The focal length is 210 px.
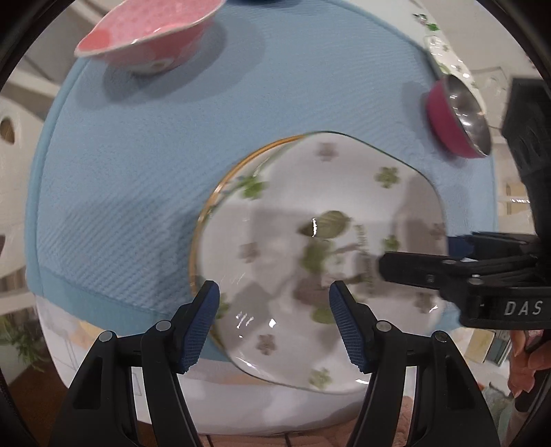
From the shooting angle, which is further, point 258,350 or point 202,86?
point 202,86

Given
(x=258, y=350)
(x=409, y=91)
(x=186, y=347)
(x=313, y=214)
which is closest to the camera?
(x=186, y=347)

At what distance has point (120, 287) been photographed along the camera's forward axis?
157 millimetres

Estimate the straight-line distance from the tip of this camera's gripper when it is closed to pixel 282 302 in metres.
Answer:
0.030

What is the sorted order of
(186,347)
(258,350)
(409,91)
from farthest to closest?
(409,91) > (258,350) > (186,347)

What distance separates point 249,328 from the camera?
14.2 cm

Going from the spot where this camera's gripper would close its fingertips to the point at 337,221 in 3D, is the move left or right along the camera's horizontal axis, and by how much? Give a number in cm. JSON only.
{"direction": "right", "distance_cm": 5.2}

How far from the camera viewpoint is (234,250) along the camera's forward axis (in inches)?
5.97

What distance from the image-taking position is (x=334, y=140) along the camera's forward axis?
0.161m

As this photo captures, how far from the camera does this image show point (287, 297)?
153 mm

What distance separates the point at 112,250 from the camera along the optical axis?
0.510 feet

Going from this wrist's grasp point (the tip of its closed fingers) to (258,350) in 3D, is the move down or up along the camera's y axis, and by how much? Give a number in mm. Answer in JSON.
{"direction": "down", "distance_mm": 55}

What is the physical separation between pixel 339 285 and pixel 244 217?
3.25 inches

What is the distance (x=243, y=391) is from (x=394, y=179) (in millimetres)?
265

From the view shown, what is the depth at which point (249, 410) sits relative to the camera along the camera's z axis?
17.4 centimetres

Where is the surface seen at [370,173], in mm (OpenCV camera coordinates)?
(86, -50, 171)

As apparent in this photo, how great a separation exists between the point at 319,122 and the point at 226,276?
0.167m

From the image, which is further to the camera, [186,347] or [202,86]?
[202,86]

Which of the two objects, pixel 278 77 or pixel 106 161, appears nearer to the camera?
pixel 106 161

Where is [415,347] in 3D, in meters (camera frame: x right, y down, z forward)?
(0.057, 0.048, 0.061)

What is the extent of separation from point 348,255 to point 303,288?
0.150 feet

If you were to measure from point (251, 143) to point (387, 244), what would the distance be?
153 mm

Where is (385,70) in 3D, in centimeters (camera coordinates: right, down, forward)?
(16.0, -22.9, 20.8)

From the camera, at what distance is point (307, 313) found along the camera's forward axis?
0.148 metres

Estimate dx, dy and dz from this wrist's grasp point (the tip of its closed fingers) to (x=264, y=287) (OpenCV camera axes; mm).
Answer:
(-6, 8, 22)

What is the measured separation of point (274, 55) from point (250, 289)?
0.801 feet

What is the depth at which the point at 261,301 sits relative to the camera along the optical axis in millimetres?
149
